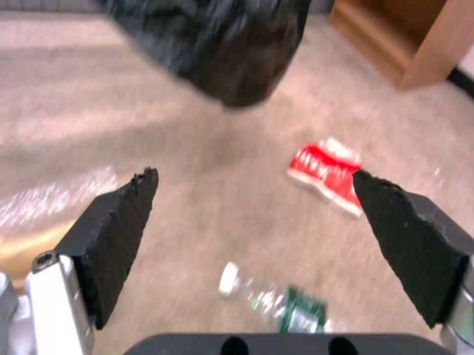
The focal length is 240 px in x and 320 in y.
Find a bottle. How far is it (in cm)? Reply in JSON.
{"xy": [292, 312], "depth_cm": 32.2}
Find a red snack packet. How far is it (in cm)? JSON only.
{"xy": [325, 165], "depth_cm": 52.5}
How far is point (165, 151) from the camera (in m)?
0.503
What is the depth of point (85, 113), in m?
0.516
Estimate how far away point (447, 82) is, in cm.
96.1
